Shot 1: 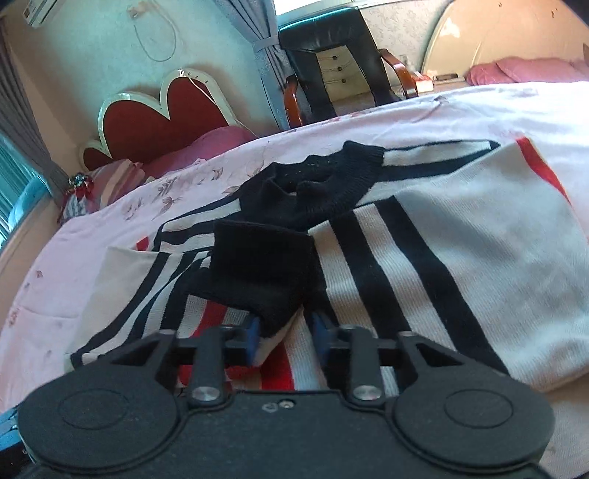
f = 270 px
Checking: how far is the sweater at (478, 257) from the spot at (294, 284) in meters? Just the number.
0.12
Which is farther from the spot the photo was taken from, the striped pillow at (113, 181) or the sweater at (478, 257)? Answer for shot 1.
striped pillow
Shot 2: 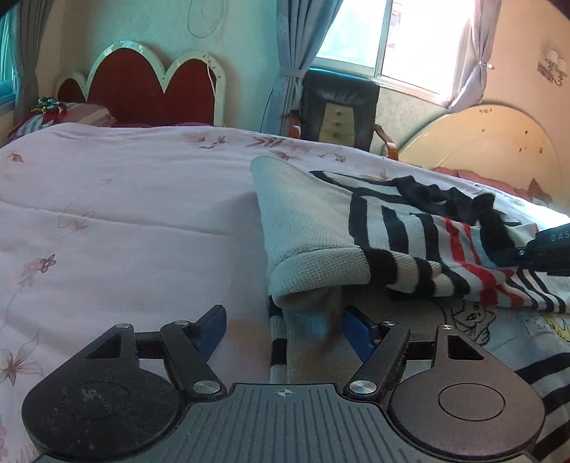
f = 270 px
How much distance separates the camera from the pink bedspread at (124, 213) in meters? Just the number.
0.23
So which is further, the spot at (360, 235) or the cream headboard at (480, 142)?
cream headboard at (480, 142)
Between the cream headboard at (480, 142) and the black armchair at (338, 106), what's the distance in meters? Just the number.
1.08
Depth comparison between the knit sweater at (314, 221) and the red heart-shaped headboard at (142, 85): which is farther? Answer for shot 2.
red heart-shaped headboard
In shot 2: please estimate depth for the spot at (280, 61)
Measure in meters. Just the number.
1.21
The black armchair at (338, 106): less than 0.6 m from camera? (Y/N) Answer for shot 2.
N.
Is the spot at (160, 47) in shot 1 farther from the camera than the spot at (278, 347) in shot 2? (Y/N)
Y.
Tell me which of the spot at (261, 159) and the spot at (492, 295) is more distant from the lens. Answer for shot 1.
spot at (261, 159)
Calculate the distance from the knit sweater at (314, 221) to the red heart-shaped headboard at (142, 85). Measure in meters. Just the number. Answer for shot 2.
1.81
